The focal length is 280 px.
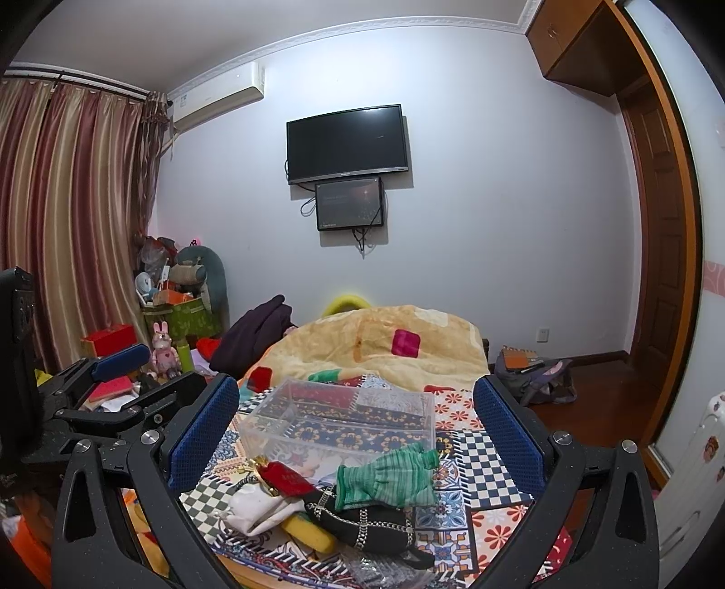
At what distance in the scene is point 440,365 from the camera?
771mm

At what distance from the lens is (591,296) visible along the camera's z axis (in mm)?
1398

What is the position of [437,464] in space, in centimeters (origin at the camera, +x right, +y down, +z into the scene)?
(8.7, 17.2, 25.0)

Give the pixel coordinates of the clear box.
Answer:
(340, 419)

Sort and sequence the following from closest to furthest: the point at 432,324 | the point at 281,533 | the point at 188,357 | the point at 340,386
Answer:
the point at 281,533
the point at 340,386
the point at 432,324
the point at 188,357

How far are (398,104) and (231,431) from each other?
1.724 metres

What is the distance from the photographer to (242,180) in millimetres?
1708

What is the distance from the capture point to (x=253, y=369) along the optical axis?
849 millimetres

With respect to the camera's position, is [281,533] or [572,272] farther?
[572,272]

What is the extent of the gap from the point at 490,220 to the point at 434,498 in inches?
62.41

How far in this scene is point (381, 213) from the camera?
151.9 cm

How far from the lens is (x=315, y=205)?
1.654m

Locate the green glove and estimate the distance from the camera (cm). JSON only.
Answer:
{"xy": [385, 478], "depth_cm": 24.3}

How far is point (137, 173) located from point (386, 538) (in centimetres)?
252.6

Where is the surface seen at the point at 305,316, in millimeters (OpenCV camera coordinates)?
(-325, 101, 1832)

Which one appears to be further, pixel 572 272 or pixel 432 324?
pixel 572 272

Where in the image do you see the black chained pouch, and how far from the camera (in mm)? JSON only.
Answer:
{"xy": [367, 521], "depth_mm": 214}

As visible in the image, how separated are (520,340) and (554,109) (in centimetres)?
161.0

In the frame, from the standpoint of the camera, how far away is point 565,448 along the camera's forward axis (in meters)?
0.057

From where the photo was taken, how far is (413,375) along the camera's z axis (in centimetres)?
72.0
